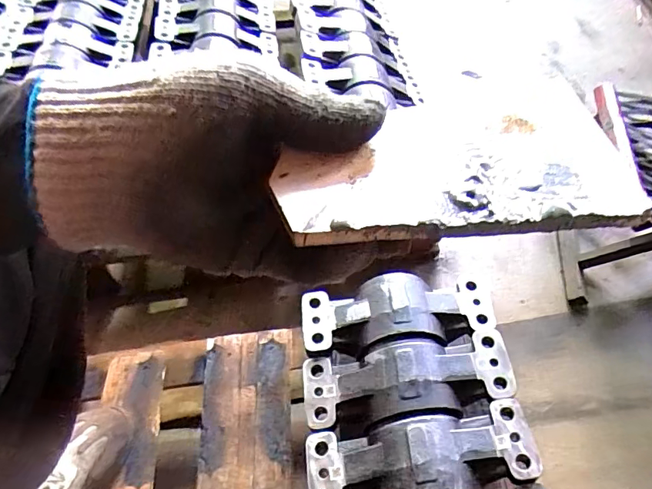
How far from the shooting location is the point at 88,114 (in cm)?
19.8

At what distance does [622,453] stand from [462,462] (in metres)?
0.359

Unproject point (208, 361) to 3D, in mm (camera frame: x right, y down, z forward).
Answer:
(-161, 164, 661)

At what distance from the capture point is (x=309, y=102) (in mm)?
212

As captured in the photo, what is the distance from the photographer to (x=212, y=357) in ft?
2.178

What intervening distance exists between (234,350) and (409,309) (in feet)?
0.870

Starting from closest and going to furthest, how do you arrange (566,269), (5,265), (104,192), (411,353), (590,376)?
1. (104,192)
2. (5,265)
3. (411,353)
4. (590,376)
5. (566,269)

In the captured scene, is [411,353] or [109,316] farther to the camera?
[109,316]

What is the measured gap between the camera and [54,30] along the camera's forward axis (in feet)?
3.818

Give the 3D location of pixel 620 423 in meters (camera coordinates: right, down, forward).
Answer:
(0.441, 0.269, 0.650)

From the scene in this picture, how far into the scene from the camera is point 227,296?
882 millimetres

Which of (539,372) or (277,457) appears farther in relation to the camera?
(539,372)

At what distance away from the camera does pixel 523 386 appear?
0.704 metres

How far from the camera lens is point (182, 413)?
0.721 m

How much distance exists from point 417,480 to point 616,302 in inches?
22.54

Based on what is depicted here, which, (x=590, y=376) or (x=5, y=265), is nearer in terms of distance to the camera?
(x=5, y=265)

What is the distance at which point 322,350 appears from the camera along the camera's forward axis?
553 mm

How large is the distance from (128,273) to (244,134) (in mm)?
732

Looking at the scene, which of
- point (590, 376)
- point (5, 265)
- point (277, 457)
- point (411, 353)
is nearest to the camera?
point (5, 265)

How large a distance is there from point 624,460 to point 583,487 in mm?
75

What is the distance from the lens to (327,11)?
1.161 m

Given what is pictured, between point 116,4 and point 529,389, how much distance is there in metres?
1.285

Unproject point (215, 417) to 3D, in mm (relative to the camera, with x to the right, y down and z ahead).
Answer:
(-139, 223, 604)
